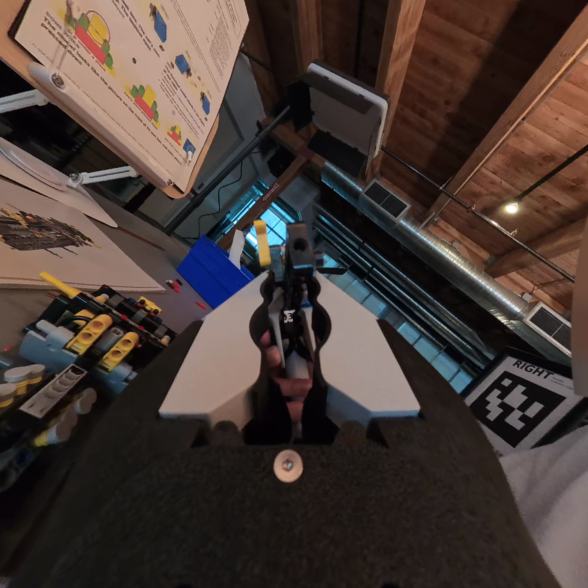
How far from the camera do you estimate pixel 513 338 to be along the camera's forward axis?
4564mm

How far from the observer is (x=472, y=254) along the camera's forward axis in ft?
13.017

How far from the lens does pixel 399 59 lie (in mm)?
2425

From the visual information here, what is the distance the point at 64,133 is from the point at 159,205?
290.5 centimetres

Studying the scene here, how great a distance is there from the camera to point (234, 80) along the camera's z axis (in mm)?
4024

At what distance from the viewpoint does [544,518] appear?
21.6 centimetres

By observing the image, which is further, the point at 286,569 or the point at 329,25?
the point at 329,25

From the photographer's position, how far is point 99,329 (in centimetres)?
12.8

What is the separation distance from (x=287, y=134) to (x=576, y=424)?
5.597 meters

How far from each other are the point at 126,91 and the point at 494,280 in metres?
4.166

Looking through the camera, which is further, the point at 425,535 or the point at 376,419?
the point at 376,419

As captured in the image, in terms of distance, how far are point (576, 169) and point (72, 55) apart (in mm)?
3582

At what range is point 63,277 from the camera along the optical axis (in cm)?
23.7

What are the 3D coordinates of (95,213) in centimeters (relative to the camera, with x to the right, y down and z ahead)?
(-36.1, -14.6, 44.9)

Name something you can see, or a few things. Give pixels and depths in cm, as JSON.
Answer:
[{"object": "blue bin", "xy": [210, 273], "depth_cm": 53.9}, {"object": "partly built lego car chassis", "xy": [95, 334], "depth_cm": 12.7}, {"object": "sub-assembly", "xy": [298, 250], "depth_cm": 11.2}]

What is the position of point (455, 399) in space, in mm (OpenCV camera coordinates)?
(43, 29, 67)

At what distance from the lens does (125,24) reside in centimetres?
33.3

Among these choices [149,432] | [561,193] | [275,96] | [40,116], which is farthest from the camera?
[275,96]
